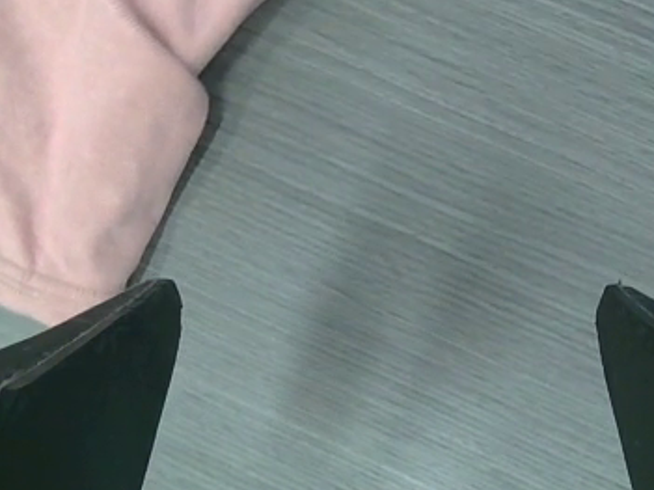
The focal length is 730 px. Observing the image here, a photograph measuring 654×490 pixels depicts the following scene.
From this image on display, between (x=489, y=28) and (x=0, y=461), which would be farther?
(x=489, y=28)

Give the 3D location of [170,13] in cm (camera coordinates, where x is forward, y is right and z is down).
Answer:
(26.5, -5.6, -8.3)

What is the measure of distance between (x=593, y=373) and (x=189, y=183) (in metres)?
0.171

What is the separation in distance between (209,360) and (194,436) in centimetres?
2.9

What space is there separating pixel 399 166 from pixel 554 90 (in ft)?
0.222

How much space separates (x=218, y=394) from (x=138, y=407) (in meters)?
0.155

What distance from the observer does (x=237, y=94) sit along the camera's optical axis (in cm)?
29.1

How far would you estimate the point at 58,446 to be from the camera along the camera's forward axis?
10.3 centimetres

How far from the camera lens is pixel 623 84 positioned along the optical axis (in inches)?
10.74

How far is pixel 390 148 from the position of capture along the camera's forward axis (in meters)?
0.282

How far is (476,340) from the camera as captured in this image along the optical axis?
0.898 feet

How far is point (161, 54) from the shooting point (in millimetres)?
261

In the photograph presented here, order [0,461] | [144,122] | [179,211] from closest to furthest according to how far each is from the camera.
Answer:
[0,461] → [144,122] → [179,211]

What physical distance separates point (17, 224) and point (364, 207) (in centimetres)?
12.8

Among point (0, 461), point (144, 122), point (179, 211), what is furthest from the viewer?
point (179, 211)

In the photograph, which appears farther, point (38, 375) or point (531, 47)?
point (531, 47)

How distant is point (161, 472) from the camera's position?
28.5 centimetres

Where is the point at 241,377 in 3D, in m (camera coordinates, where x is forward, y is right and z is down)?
(0.284, -0.032, 0.050)

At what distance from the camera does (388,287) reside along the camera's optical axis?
27.9 centimetres

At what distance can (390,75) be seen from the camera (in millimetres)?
284

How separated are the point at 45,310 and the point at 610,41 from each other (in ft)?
0.775

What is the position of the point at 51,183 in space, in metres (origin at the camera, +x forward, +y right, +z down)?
(0.279, -0.101, -0.023)
